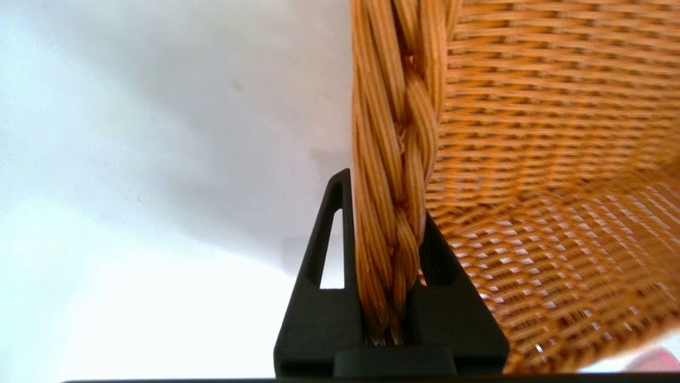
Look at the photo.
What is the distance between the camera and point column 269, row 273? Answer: About 0.197 m.
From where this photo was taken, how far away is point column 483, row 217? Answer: About 0.177 m.
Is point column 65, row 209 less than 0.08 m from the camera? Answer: No.
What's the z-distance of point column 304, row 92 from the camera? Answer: About 0.149 m.
